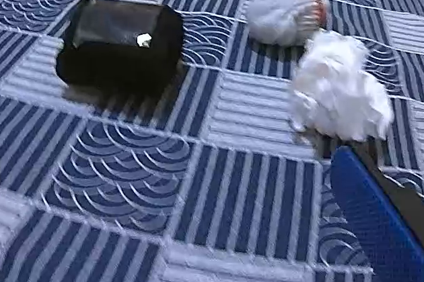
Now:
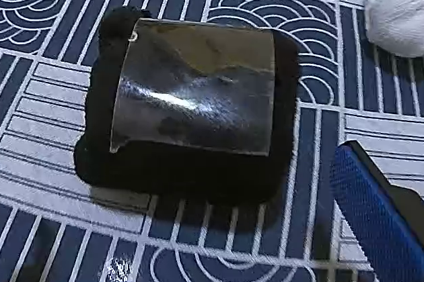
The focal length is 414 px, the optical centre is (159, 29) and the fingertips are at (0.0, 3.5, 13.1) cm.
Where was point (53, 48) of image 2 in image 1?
[52, 32]
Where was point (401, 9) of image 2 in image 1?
[262, 8]
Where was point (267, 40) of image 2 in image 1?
[158, 7]
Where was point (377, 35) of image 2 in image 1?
[250, 29]
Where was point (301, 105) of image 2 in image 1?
[195, 65]
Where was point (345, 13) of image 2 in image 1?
[240, 25]
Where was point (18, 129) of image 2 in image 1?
[25, 65]
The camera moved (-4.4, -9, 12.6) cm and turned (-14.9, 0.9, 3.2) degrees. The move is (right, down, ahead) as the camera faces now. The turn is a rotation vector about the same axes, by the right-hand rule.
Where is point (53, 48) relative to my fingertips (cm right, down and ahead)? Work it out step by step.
In image 1: (52, 32)
Lens distortion: small
With the camera's turn undone = (52, 32) rotated by (14.9, -0.9, -3.2) degrees = (39, -72)
Parallax in y = -72 − 48 = -120 px
Pixels from centre = -72 − 29 = -101 px
Depth = (focal length × move down − pixels from centre × move ahead) ÷ parallax = (414 × (-9) − (-101) × 12.6) ÷ (-120) = (-3726 − (-1272.6)) ÷ (-120) = -2453.4 ÷ (-120) = 20.4 cm
Right of the camera ≈ -5.4 cm
Down from the camera ≈ 1.0 cm
Offset = (right, down, depth) − fingertips = (-5.4, 1.0, 20.4) − (0.0, 3.5, 13.1) = (-5.4, -2.5, 7.3) cm
Between the fingers? no
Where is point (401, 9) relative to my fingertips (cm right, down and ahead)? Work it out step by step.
In image 1: (262, 8)
Lens distortion: too large to triangulate
Depth by eye ≈ 17.4 cm
Right of the camera ≈ 11.6 cm
Down from the camera ≈ -1.0 cm
Offset = (right, down, depth) − fingertips = (11.6, -1.0, 17.4) − (0.0, 3.5, 13.1) = (11.6, -4.5, 4.3) cm
Between the fingers? no
